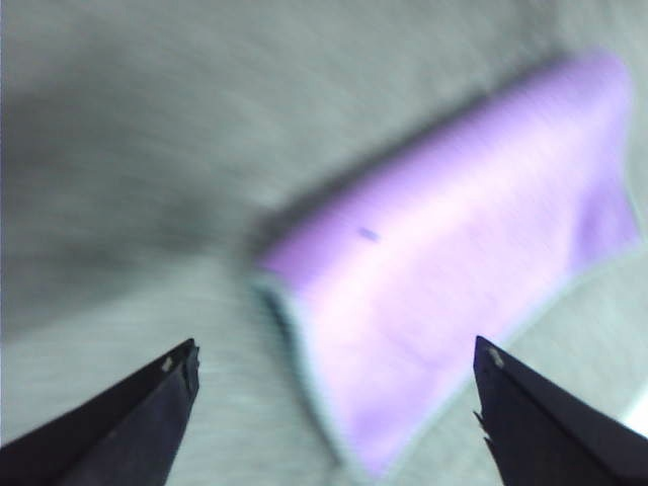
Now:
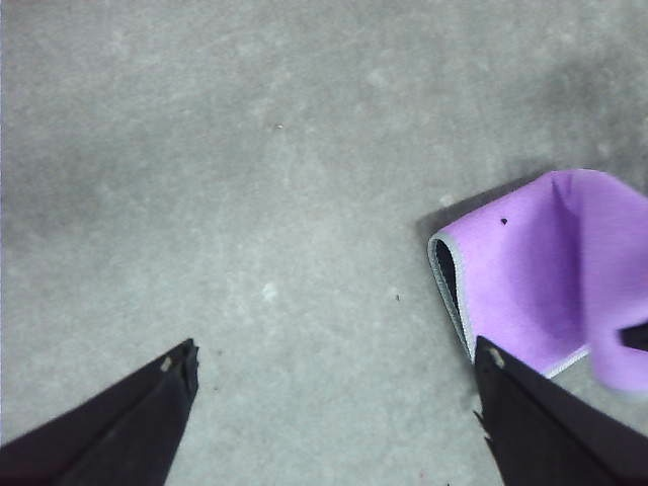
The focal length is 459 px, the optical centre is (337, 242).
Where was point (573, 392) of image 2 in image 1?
[452, 416]
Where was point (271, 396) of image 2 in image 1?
out of view
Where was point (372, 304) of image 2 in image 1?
hidden
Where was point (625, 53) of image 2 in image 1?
out of view
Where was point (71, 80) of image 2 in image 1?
out of view
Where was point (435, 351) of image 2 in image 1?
[277, 435]
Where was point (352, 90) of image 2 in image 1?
out of view
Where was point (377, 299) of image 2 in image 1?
hidden
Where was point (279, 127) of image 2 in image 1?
out of view
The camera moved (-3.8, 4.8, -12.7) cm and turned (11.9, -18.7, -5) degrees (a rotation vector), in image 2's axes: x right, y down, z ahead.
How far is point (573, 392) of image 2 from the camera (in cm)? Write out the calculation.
Same point in image 1: (452, 416)
Lens distortion: small
With the camera's turn undone = (452, 416) rotated by (-11.9, 18.7, 5) degrees = (634, 598)
Shift in y = 598 - 392 = 206 px
Pixels from centre = 598 - 242 = 356 px
Depth = (focal length * move down - pixels from centre * move ahead) / shift = (459 * 4.8 - 356 * (-12.7)) / 206 = (2203.2 - (-4521.2)) / 206 = 6724.4 / 206 = 32.6 cm
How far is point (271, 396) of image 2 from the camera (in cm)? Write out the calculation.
Same point in image 1: out of view, so can't triangulate
Depth ≈ 27.2 cm
